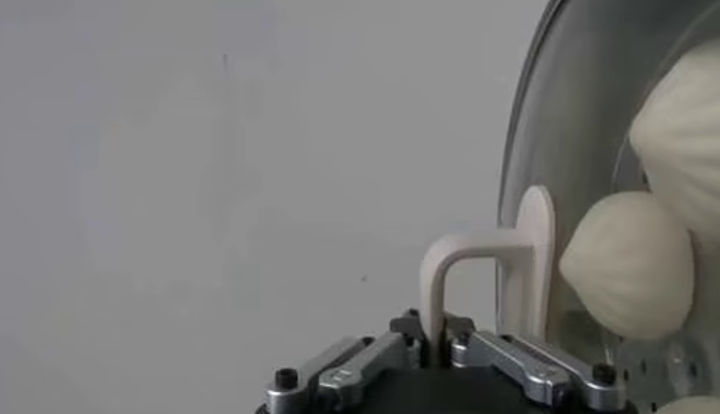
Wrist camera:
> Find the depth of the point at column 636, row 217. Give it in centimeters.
I'd say 22.7 centimeters.
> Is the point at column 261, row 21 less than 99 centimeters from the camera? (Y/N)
Y
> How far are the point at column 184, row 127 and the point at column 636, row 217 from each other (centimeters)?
I get 43.2 centimeters.
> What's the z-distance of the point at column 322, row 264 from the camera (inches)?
It's about 20.4 inches away.
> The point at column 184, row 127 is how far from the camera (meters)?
I'd estimate 0.508 meters.
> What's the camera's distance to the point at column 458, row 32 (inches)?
Depth: 18.5 inches.
